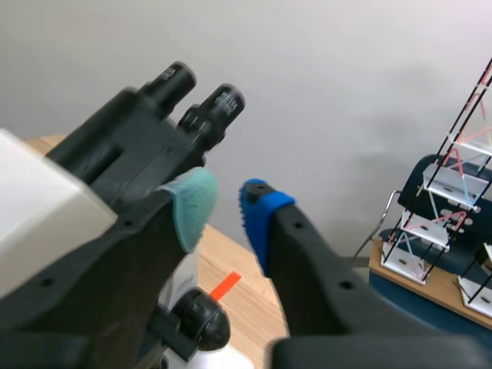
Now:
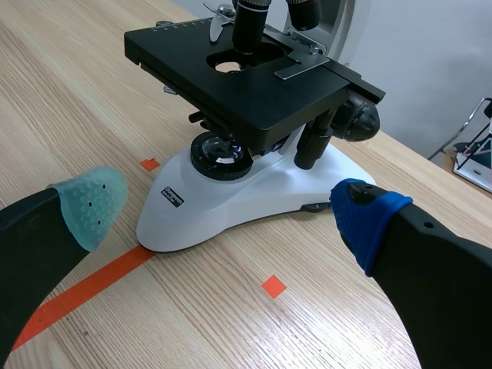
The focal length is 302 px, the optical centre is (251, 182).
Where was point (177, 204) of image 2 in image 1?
out of view
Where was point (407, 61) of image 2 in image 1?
[323, 161]
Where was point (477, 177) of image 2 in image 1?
[402, 267]
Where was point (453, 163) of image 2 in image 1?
[380, 255]
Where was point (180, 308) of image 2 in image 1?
out of view
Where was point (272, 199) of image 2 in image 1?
out of view
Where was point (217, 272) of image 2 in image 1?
out of view
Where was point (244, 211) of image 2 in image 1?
out of view
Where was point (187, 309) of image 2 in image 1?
out of view
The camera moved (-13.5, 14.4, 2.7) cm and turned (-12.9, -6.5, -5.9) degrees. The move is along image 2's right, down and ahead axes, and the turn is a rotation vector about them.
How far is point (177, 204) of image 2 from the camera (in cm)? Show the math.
Same point in image 1: out of view, so can't triangulate
Depth ≈ 27.8 cm
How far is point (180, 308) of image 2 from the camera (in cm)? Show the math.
Same point in image 1: out of view, so can't triangulate
Depth ≈ 27.0 cm
